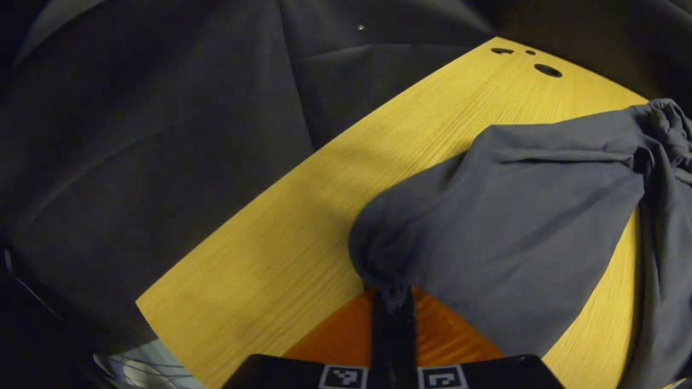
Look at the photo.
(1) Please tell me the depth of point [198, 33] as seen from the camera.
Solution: 36.8 cm.
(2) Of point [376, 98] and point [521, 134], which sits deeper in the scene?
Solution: Point [376, 98].
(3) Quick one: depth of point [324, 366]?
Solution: 7.2 cm.
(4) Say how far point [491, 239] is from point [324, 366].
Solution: 13.4 cm.
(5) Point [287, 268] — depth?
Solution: 16.1 cm.
